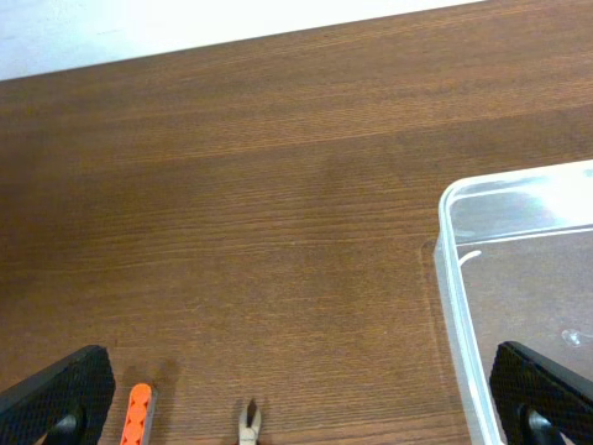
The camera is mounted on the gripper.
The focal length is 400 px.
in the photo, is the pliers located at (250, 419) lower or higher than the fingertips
lower
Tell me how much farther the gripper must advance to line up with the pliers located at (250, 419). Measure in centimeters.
13cm
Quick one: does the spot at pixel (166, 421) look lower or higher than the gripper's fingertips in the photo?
lower
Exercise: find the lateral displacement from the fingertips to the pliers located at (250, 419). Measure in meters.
0.04m to the left
